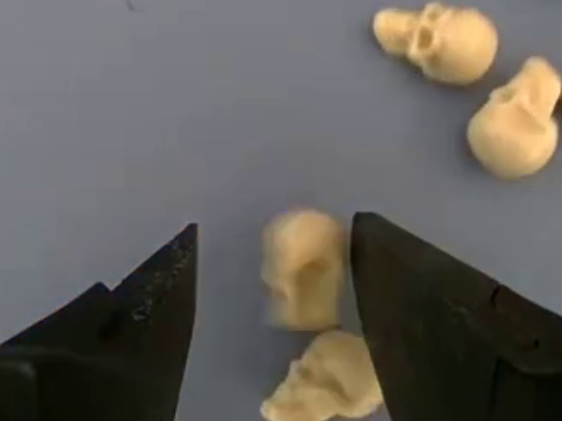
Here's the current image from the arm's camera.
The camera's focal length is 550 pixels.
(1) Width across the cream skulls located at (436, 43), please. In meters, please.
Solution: 0.015
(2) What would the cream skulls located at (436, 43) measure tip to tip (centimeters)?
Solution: 2.5
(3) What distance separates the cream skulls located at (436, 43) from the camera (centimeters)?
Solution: 11.2
